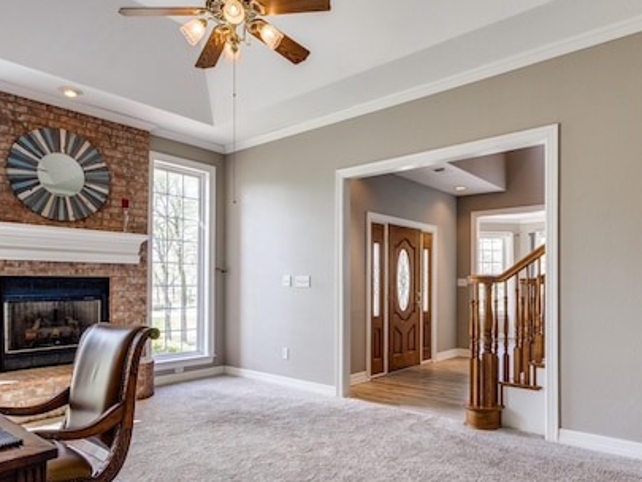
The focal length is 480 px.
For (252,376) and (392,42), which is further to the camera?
(252,376)

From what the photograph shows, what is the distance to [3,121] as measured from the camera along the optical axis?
451cm

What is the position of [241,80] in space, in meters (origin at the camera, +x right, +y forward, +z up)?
(-0.74, 4.73, 1.51)

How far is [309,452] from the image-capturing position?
3.27m

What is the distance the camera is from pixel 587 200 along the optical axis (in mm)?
3430

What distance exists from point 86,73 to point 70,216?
1.38 meters

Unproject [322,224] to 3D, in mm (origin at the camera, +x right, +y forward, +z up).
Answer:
(25, 5168, 165)

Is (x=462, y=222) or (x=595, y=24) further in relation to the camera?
(x=462, y=222)

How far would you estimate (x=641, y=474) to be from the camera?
2.78m

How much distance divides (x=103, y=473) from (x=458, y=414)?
126 inches

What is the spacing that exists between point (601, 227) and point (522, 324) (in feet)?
3.37

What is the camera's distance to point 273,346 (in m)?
5.53

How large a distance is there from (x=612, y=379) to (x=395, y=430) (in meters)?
1.63

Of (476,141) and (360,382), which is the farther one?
(360,382)

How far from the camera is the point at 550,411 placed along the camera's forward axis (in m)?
3.44

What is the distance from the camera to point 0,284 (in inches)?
174

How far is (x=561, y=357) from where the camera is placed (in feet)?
11.3

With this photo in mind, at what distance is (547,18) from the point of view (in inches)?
130

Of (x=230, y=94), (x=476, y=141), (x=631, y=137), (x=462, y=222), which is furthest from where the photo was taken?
(x=462, y=222)

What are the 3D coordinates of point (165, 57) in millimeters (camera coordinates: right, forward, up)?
(-1419, 4607, 1665)

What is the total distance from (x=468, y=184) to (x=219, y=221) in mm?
3573

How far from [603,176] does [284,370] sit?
369 cm

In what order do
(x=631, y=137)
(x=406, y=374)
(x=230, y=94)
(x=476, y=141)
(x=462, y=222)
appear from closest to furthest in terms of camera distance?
(x=631, y=137), (x=476, y=141), (x=230, y=94), (x=406, y=374), (x=462, y=222)
